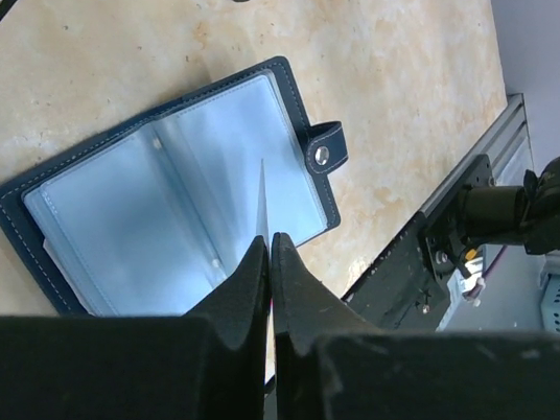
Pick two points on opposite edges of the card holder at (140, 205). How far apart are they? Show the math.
Real size ≈ 15.8 cm
Opposite edges: (34, 277), (340, 124)
Size in the image = sqrt((340 - 34)^2 + (277 - 124)^2) = 342 px
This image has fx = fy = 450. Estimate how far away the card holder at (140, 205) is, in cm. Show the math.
Depth = focal length * real size / size in the image = 450 * 15.8 / 342 = 20.8 cm
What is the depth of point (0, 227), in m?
0.171
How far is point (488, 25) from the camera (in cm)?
59.8
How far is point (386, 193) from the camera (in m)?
0.393
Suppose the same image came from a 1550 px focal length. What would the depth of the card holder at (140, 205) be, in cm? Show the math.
Depth = focal length * real size / size in the image = 1550 * 15.8 / 342 = 71.6 cm
